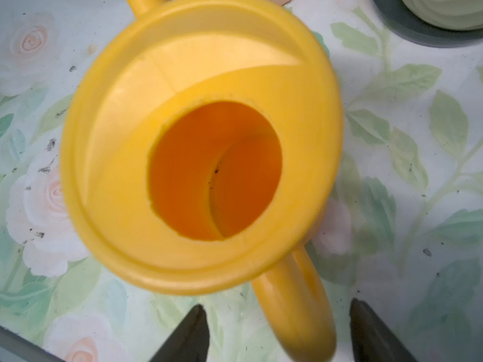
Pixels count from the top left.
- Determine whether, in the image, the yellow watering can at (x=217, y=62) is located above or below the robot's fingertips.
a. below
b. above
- b
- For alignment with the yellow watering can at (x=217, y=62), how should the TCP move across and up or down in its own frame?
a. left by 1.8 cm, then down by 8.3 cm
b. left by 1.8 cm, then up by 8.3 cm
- b
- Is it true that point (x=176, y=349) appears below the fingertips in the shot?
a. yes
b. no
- a
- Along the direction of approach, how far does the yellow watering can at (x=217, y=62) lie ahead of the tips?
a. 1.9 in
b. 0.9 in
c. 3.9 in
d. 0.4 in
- b
